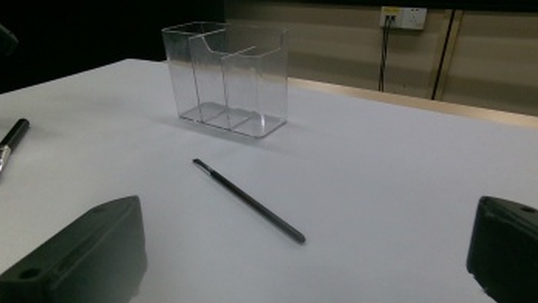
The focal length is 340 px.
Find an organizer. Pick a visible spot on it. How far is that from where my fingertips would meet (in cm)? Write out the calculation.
Where the fingertips would meet: at (302, 204), depth ≈ 11.2 cm
Organizer: at (228, 57), depth ≈ 32.2 cm
Ahead = object depth - fingertip depth = 32.2 - 11.2 = 21.0 cm
Right of the fingertips ≈ -5.5 cm
Down from the fingertips ≈ -12.8 cm
Distance = √(ahead² + right² + down²) = √(21.0² + (-5.5)² + (-12.8)²) = 25.2 cm
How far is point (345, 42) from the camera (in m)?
1.474
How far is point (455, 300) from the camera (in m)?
0.185
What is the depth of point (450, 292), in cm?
18.9
